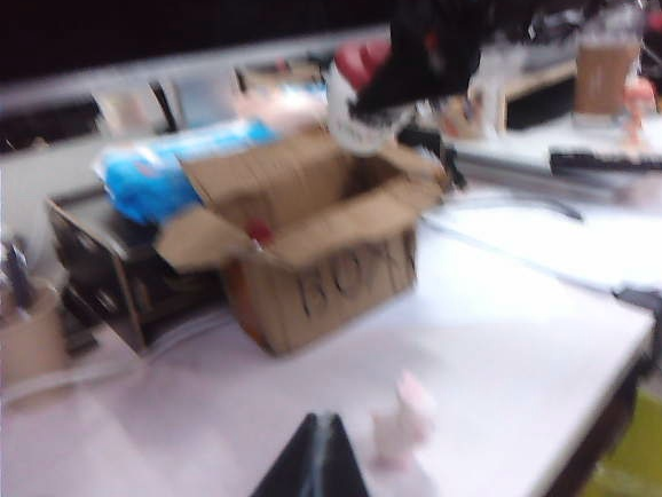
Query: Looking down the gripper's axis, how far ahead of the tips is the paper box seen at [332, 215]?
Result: About 0.340 meters along the axis.
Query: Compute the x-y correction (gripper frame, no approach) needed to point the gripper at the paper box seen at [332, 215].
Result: Go 0.033 meters to the left and 0.137 meters down.
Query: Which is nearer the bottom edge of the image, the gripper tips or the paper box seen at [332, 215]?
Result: The gripper tips are nearer the bottom of the image than the paper box seen at [332, 215].
